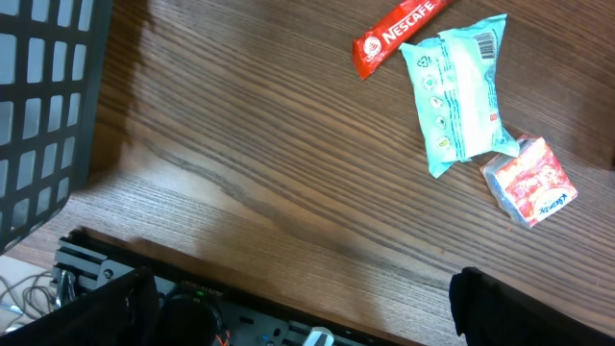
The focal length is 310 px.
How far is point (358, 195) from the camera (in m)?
0.32
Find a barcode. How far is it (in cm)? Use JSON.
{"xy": [485, 39], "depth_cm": 24.4}
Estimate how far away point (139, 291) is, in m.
0.09
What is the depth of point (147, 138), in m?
0.30
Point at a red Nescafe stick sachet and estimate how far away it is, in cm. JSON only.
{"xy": [381, 41], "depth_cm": 26.5}
